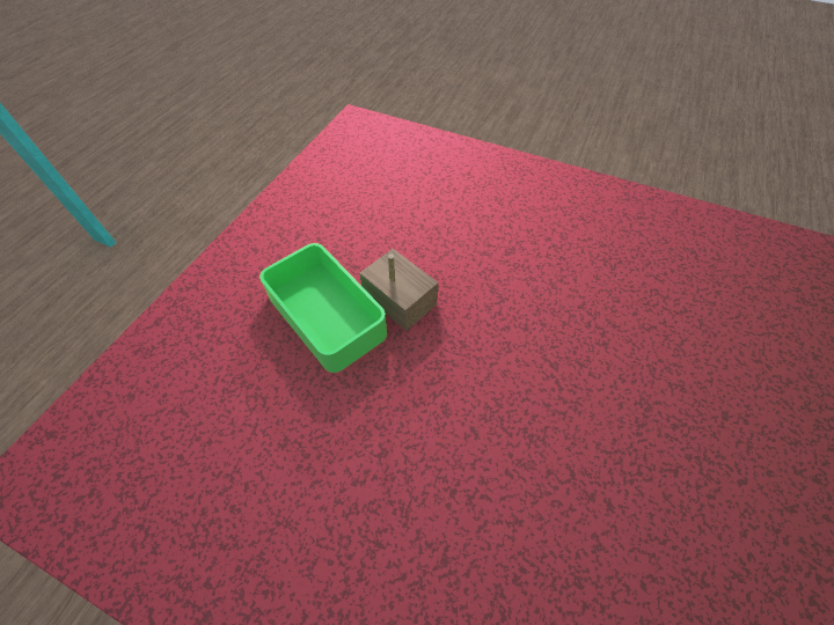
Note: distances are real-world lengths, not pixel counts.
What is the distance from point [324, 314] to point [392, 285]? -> ~11.6 cm
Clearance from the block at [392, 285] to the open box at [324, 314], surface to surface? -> ~1.1 cm
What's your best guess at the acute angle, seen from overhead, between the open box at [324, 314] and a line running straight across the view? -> ~50°
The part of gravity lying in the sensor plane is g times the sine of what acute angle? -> ~34°
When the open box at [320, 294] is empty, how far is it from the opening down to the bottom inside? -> ~4.8 cm
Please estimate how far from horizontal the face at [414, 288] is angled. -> ~0°
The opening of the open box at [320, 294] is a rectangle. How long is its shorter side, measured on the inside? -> ~9.7 cm
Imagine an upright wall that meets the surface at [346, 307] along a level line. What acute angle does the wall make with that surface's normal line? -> ~0°
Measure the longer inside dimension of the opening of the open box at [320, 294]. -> ~17.6 cm
